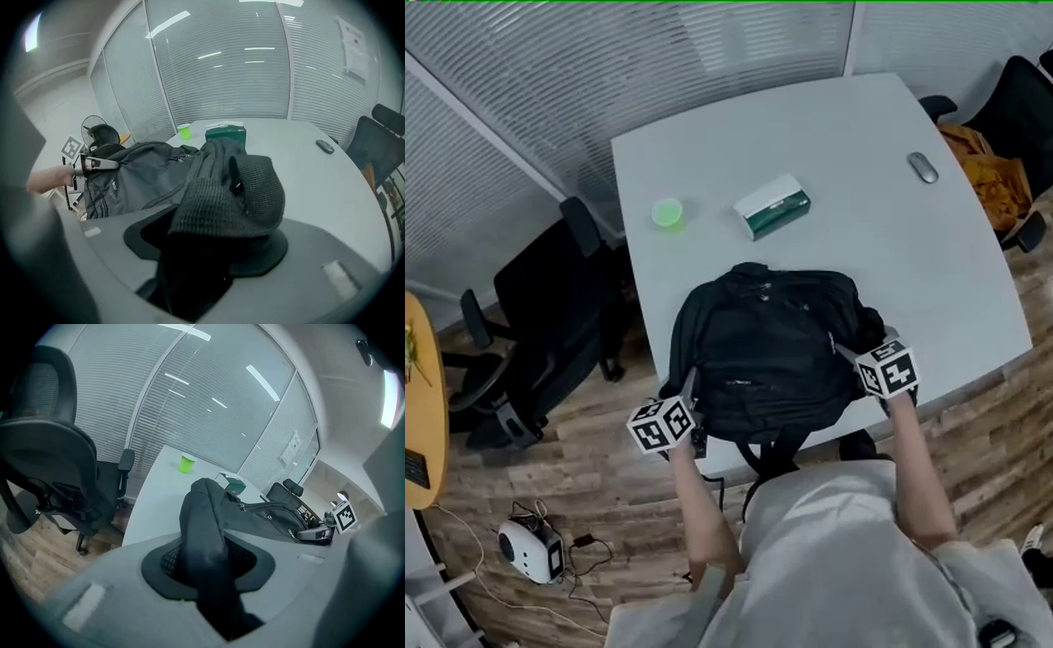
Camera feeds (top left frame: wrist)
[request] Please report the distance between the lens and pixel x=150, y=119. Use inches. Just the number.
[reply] 42.4
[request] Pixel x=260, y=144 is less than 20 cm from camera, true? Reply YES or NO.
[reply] NO
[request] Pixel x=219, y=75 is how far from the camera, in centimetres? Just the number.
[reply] 57.3
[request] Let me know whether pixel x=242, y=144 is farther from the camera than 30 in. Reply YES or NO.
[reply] NO
